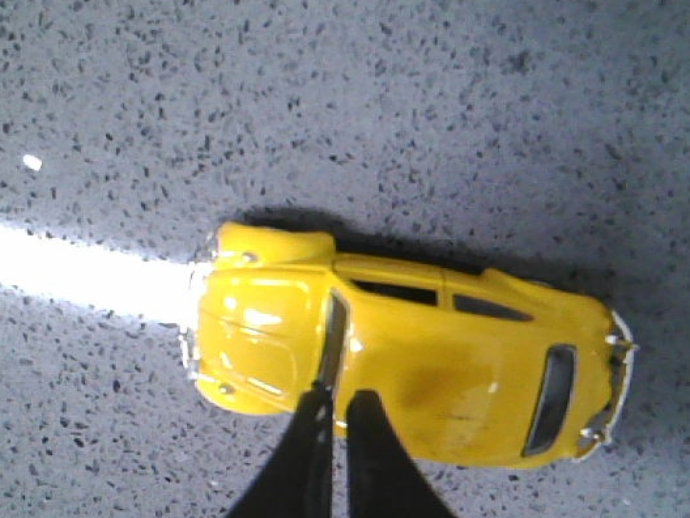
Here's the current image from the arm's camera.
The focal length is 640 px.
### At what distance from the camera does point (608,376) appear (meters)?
0.152

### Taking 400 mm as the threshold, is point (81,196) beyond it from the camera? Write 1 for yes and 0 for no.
0

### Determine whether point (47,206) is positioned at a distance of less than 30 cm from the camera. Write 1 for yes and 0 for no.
1

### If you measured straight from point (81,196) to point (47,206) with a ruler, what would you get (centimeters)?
1.0

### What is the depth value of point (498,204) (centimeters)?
16.9

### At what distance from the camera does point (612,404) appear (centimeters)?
15.7

